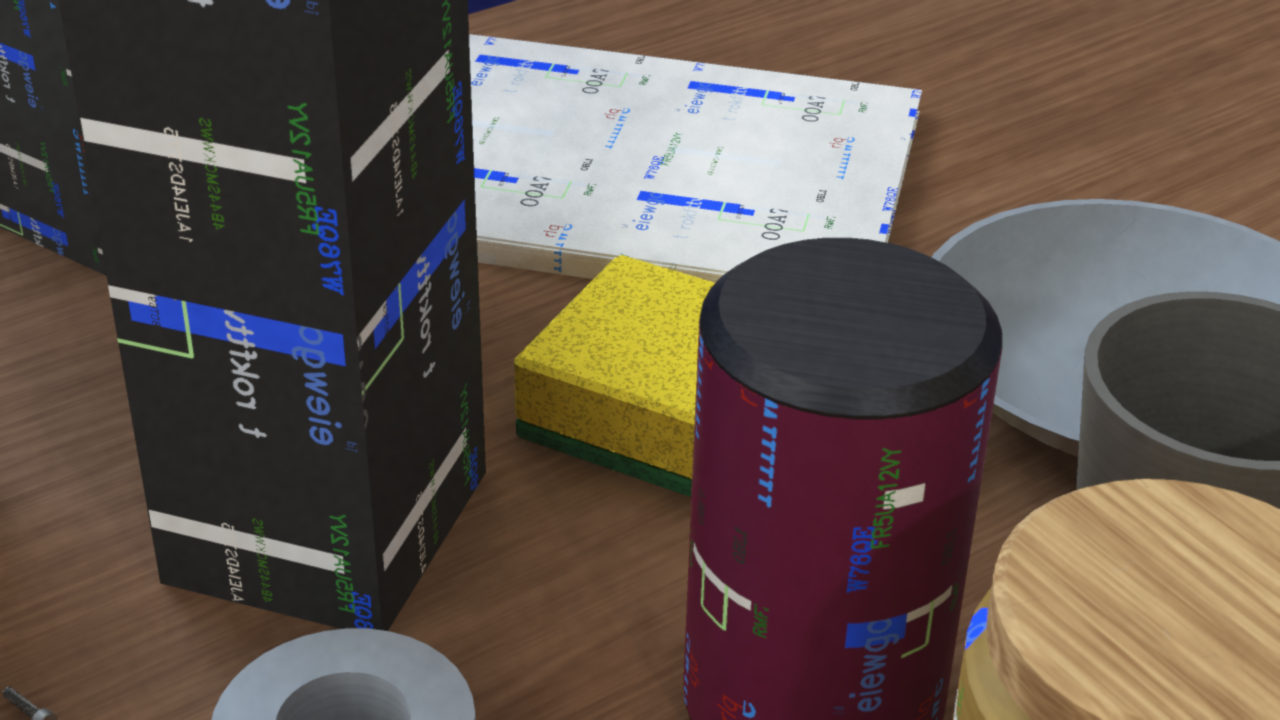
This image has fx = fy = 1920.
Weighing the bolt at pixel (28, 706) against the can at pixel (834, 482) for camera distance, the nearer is the can.
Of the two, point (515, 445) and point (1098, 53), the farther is point (1098, 53).
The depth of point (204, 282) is 45.2 cm.
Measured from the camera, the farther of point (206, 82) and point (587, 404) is point (587, 404).
